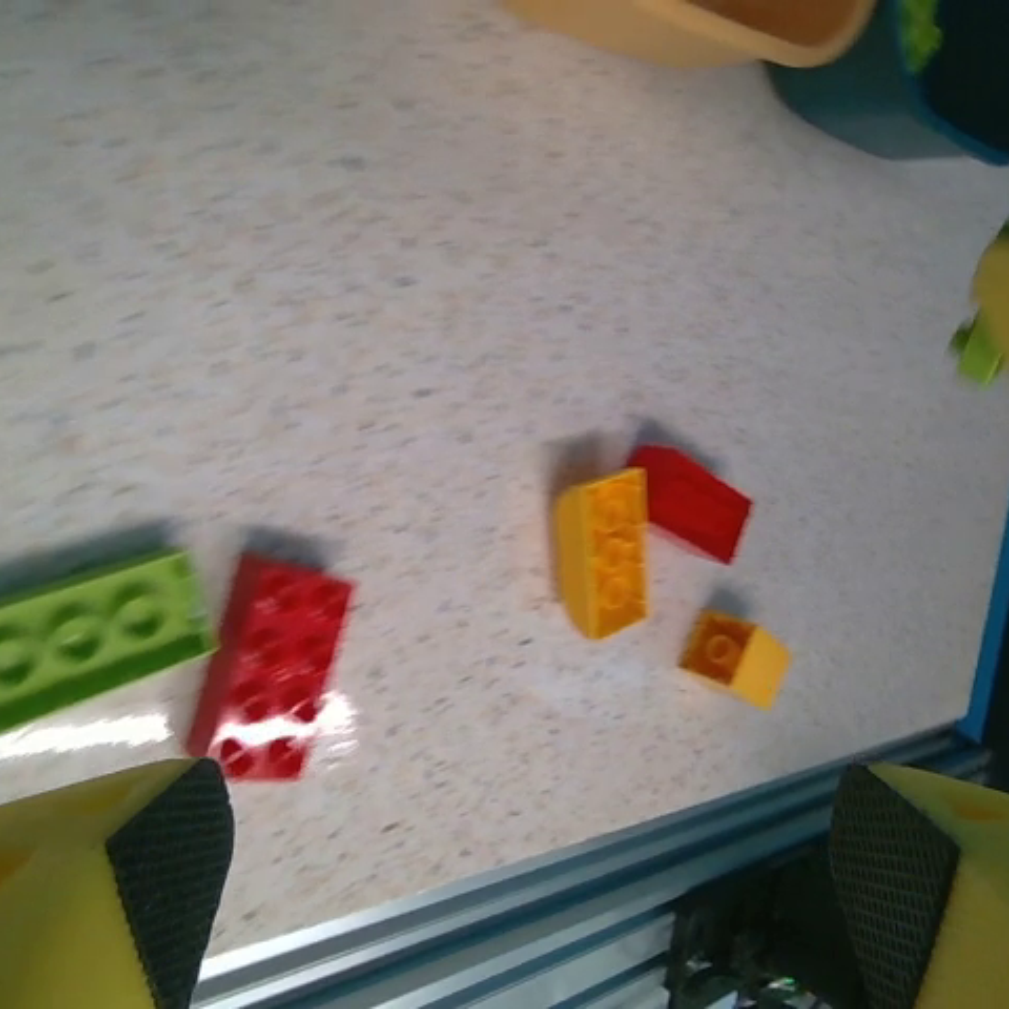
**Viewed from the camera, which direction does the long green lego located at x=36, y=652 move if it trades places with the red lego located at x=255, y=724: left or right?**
right

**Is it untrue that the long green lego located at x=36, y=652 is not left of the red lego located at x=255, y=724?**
yes

